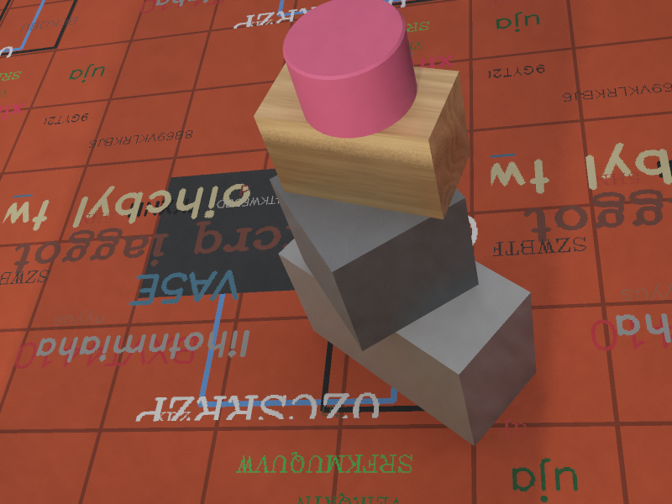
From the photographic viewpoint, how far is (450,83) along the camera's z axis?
229 mm

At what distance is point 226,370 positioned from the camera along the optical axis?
1.141ft

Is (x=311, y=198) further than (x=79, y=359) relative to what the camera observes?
No

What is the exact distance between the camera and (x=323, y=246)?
24.7 cm

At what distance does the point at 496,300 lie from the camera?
0.906ft

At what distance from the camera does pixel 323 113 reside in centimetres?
21.9

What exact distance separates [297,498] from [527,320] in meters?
0.106

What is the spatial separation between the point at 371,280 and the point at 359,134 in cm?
5.0

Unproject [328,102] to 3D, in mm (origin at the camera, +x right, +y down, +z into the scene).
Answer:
(-2, -38, 215)

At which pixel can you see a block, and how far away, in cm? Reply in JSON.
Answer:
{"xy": [378, 161], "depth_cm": 23.3}

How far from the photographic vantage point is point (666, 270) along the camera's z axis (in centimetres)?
33.0

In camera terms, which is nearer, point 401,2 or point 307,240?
point 307,240

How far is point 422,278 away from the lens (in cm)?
26.4

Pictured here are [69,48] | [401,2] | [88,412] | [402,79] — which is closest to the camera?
[402,79]

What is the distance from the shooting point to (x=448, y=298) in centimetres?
27.8

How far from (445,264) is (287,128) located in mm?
67

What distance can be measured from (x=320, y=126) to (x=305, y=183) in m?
0.034

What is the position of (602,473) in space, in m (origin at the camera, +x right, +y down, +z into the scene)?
(0.091, 0.076, 0.289)
